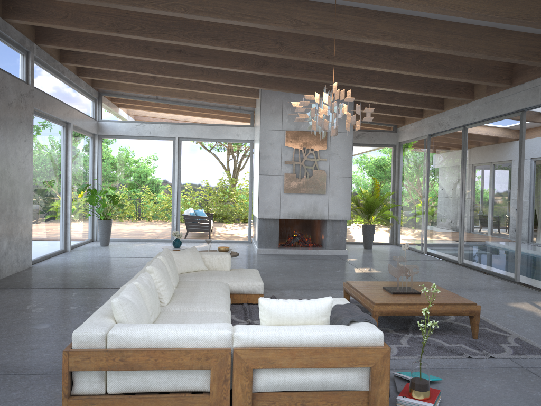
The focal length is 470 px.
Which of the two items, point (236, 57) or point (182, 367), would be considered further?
point (236, 57)

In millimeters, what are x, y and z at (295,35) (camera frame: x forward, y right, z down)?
(7110, 381, -2546)

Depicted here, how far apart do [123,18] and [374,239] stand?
8404 mm

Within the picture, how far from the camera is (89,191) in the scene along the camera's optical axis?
456 inches

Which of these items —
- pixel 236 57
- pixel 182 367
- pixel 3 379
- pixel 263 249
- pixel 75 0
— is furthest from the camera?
pixel 263 249

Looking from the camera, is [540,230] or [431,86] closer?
[431,86]

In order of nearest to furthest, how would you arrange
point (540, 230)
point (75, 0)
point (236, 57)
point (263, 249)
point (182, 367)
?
point (182, 367) < point (75, 0) < point (236, 57) < point (263, 249) < point (540, 230)

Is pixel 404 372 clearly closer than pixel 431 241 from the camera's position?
Yes

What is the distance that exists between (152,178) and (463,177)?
7336mm

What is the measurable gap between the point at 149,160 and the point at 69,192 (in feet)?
8.49

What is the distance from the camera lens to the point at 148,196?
12.0 meters

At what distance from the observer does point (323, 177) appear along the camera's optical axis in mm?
10179

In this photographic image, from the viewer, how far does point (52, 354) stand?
382 centimetres

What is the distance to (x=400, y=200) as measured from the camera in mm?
12370

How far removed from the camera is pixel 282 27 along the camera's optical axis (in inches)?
233

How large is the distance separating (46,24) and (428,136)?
797 centimetres

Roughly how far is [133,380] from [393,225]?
1063 cm

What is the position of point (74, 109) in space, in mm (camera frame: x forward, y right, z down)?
(10109, -4223, -2023)

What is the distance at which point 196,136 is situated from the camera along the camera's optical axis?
472 inches

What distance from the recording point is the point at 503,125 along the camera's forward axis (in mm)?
7955

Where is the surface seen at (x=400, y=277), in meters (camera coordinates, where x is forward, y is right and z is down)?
(7.73, 2.15, 1.22)

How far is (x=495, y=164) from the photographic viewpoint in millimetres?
8184

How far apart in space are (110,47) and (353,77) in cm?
426
